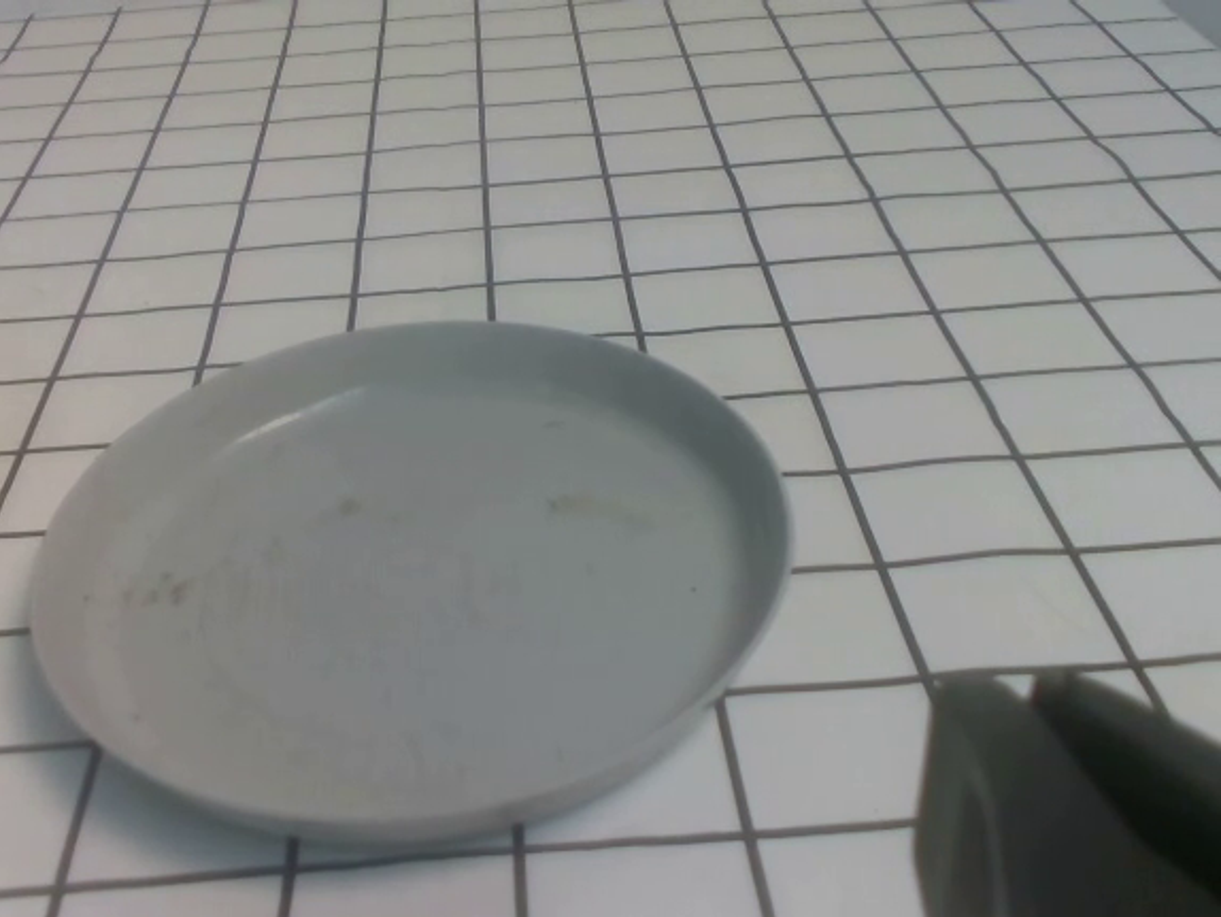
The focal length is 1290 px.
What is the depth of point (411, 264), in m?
0.467
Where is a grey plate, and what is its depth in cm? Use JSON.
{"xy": [413, 575], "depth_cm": 33.5}
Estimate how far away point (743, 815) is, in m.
0.272
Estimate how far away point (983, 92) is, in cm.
55.7
